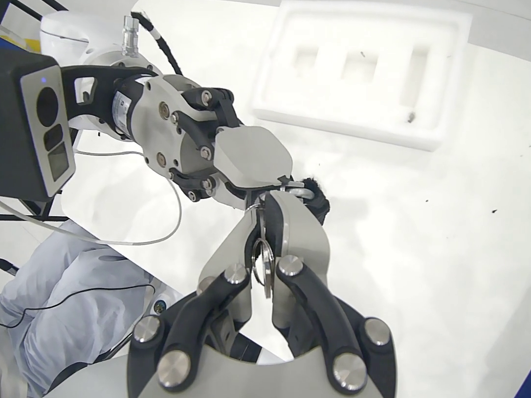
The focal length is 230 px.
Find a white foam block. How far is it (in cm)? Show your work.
Position in the image: (377, 72)
Edge pixels: (266, 48), (458, 84)
Size in pixels = √((458 - 266)² + (84 - 48)²) = 195 px
Physical size ≈ 30.9 cm
Depth = focal length · physical size / size in pixels = 230 · 30.9 / 195 = 36.4 cm
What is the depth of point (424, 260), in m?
0.348
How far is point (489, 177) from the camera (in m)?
0.329
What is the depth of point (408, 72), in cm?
34.4
